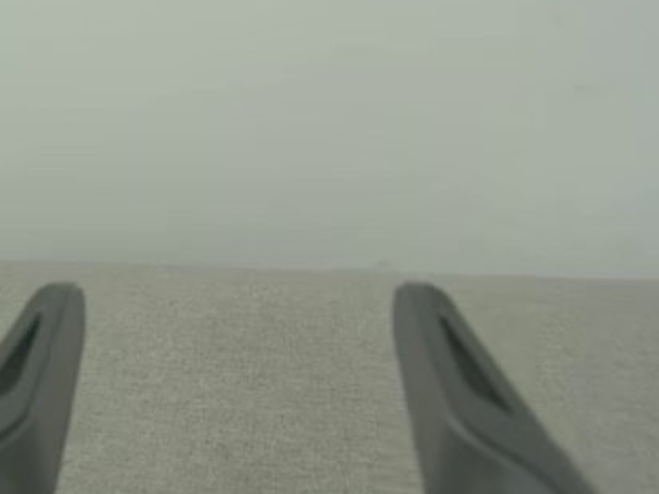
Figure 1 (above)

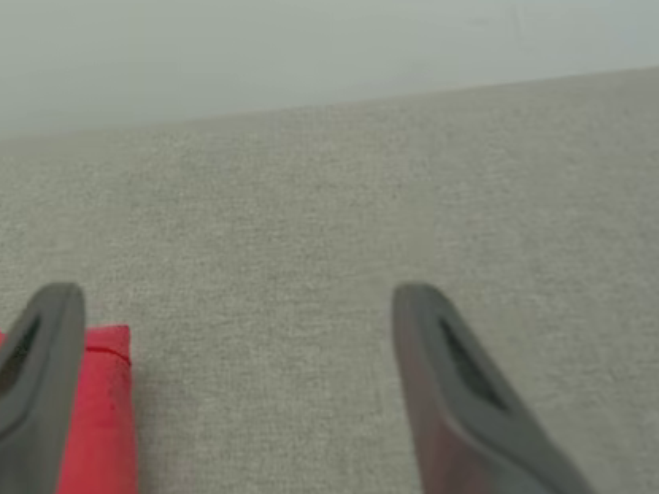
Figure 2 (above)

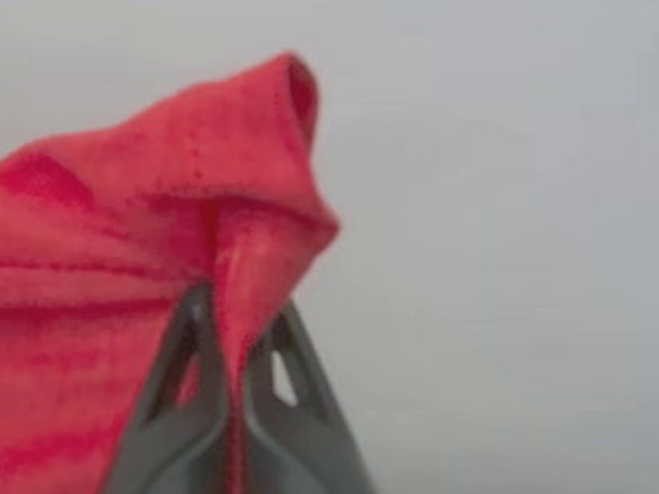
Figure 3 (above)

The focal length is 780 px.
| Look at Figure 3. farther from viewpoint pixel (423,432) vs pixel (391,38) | pixel (423,432) |
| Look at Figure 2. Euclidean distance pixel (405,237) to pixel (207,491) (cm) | 14.2 |
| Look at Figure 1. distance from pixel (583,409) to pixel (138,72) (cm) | 42.5 |
